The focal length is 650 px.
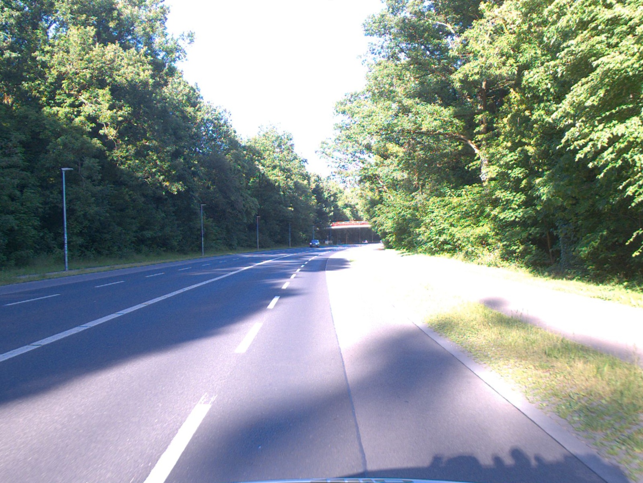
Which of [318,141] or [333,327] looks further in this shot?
[318,141]

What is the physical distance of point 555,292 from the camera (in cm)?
1808

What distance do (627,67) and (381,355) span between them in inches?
284

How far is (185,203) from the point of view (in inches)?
2708

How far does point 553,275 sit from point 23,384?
21.6 metres

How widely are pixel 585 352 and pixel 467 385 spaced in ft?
7.88

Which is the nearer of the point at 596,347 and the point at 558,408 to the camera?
the point at 558,408

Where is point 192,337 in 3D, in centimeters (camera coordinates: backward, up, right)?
(-1048, -146, -208)

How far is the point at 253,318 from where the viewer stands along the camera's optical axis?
514 inches

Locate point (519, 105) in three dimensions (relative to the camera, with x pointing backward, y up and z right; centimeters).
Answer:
(-2571, 515, 786)

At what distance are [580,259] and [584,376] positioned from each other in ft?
53.6

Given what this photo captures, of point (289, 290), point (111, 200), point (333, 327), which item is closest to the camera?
point (333, 327)

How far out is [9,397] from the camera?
6403mm

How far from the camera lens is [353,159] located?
75220 mm

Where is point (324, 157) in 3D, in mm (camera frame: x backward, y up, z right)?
(-74726, 9204, 406)

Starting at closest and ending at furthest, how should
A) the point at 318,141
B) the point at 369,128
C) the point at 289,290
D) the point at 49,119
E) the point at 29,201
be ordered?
the point at 289,290
the point at 29,201
the point at 369,128
the point at 49,119
the point at 318,141

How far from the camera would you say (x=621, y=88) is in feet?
42.9

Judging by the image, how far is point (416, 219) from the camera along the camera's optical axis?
5452 cm

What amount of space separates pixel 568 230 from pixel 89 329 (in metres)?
18.3

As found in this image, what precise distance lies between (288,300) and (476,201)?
22151mm

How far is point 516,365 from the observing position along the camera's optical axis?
8.24 m

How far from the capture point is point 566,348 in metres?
8.84

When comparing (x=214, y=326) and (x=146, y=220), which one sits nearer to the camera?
(x=214, y=326)
